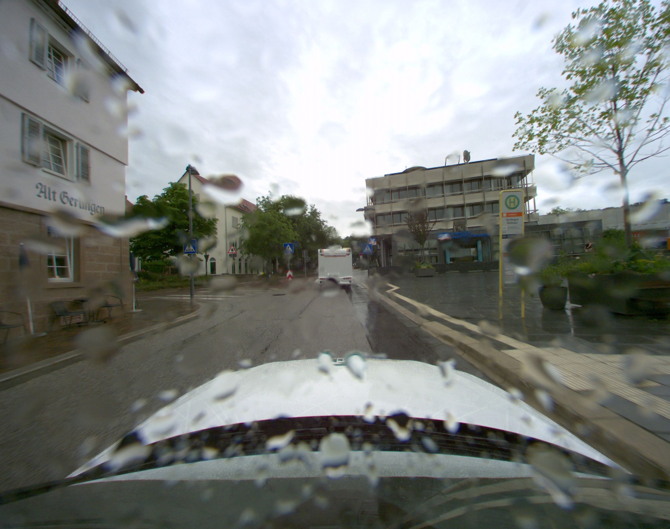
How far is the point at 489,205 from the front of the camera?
37.1 m

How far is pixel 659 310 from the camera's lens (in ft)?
17.6

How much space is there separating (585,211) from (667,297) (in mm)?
86988

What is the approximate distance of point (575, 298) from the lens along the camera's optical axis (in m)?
6.72

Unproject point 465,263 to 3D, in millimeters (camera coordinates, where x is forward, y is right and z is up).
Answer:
(25993, 13078, -72)

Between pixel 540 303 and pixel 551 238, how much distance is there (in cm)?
2825

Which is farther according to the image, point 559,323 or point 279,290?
point 279,290

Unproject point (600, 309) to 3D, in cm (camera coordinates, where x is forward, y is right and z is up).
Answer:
(618, 642, -112)

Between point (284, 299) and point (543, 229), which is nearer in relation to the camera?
point (284, 299)

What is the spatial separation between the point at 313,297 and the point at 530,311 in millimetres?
8718

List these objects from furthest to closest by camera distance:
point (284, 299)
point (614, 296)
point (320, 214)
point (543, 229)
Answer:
point (320, 214) > point (543, 229) > point (284, 299) > point (614, 296)

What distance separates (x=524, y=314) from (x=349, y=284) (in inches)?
424

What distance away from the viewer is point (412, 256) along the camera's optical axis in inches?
1277

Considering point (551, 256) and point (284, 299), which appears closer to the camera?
point (284, 299)

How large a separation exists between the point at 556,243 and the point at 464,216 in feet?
36.1

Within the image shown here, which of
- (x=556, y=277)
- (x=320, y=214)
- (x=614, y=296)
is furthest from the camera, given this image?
(x=320, y=214)

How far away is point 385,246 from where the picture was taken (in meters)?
43.8

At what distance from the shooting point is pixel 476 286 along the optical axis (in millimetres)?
12636

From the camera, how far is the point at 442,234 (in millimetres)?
31411

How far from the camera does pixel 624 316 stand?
543 cm

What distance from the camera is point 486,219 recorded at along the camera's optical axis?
111ft

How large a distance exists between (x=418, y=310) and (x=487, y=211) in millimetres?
40178

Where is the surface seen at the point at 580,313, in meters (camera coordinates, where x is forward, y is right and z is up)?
(6.41, 6.17, -1.28)
